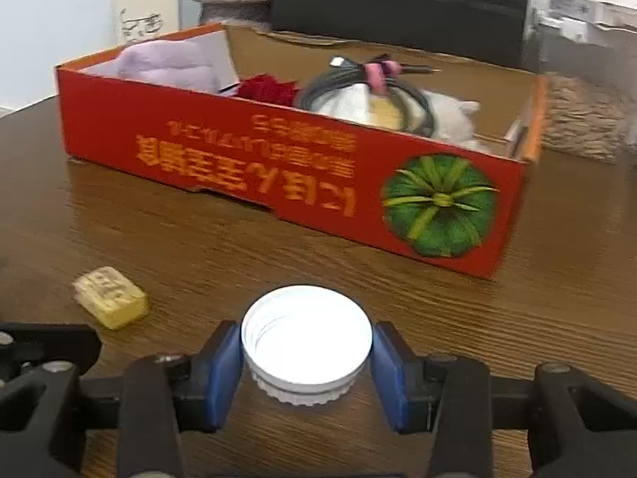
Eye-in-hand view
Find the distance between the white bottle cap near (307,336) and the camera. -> about 14.2 cm
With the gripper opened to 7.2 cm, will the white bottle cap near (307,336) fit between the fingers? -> yes
